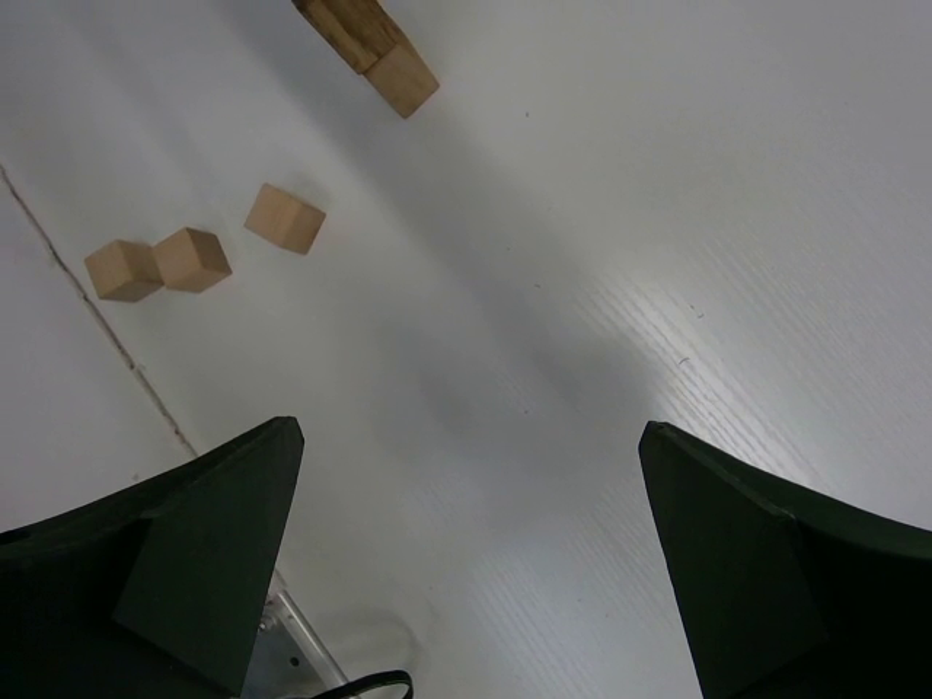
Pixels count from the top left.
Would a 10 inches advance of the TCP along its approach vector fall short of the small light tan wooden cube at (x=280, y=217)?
no
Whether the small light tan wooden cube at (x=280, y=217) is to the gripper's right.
no
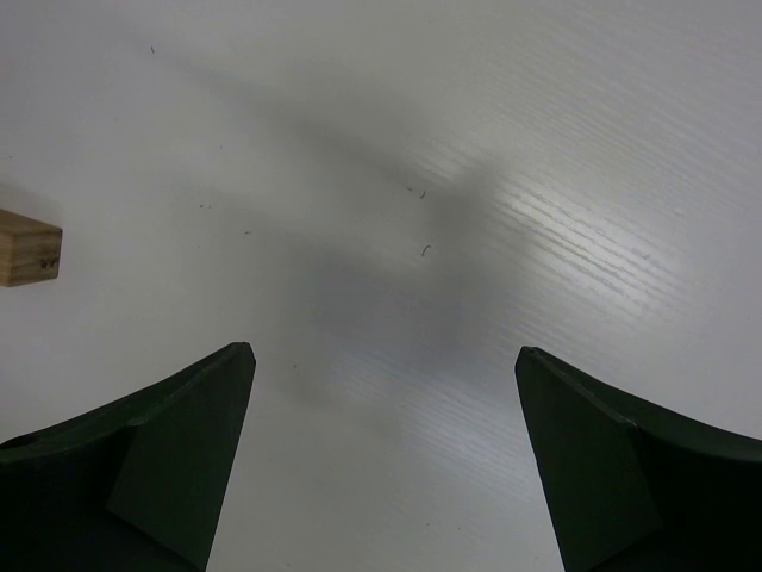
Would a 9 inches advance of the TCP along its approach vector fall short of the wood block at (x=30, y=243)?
no
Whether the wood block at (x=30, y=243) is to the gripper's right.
no
